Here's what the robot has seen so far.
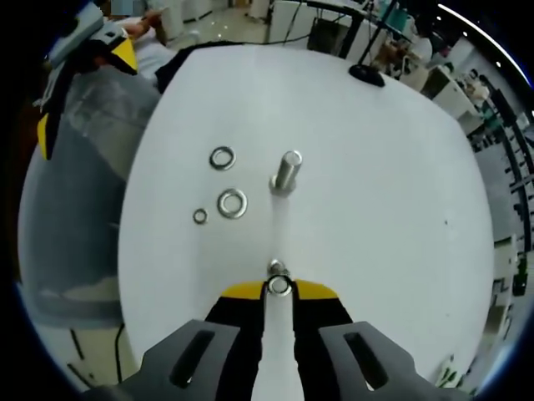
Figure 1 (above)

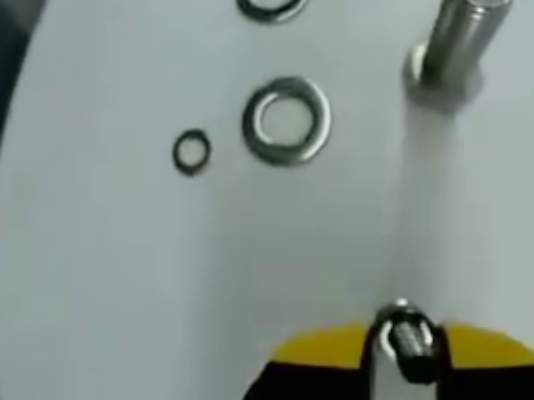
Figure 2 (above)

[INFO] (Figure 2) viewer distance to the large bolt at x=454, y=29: 3.9 inches.
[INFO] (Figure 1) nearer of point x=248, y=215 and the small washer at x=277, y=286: The small washer at x=277, y=286.
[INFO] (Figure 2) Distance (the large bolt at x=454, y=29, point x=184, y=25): 5.0 inches.
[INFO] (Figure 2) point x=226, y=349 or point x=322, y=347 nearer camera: Point x=322, y=347.
